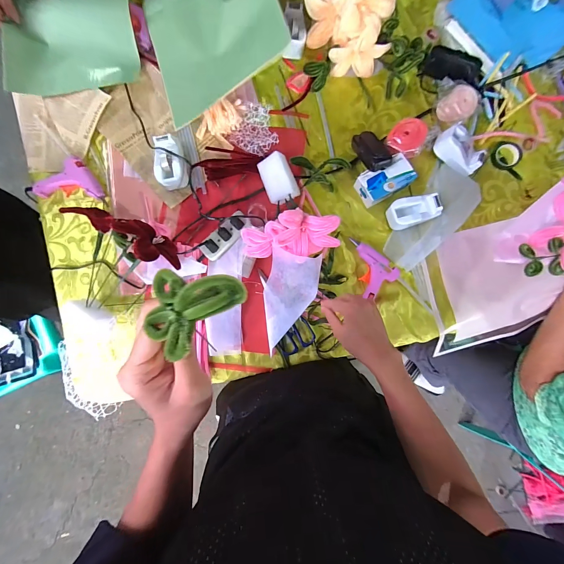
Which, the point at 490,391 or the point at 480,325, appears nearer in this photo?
the point at 480,325

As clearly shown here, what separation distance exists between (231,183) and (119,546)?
1.831 ft

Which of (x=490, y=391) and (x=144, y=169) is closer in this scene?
(x=144, y=169)

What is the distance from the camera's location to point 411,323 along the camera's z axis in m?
0.575

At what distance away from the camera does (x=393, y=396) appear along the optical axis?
37.9 centimetres

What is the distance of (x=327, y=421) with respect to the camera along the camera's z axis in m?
0.340

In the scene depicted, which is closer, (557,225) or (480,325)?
(557,225)

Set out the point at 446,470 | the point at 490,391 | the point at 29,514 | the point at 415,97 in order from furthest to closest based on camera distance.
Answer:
the point at 29,514, the point at 490,391, the point at 415,97, the point at 446,470

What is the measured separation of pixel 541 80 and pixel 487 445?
136.7cm

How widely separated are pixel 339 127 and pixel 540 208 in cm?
40.3

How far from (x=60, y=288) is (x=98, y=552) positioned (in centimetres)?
47.7

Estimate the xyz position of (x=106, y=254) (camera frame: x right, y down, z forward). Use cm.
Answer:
(-35.2, -5.5, 56.6)

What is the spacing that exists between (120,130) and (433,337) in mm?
769

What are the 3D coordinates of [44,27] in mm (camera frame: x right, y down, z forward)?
(-488, -521, 580)

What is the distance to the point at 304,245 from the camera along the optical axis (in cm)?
50.4

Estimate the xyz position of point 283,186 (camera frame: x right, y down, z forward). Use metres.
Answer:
(0.003, -0.184, 0.541)

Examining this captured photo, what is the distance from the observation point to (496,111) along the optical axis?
1.985 ft

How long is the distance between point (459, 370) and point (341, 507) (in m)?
0.783

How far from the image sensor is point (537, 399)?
631 mm

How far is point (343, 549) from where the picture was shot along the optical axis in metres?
0.187

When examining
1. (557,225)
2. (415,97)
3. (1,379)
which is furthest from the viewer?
(1,379)

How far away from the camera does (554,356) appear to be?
0.611 metres

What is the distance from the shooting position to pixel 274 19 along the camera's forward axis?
47.5cm
